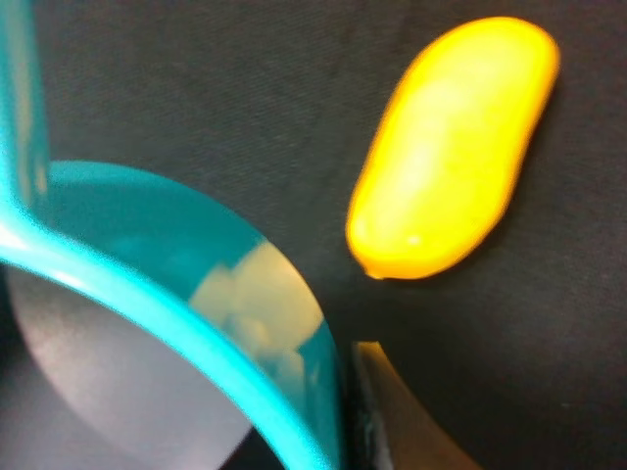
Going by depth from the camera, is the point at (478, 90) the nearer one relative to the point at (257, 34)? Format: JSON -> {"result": true}
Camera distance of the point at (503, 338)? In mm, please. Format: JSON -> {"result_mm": 300}
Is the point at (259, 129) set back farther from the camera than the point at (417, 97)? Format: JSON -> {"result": true}
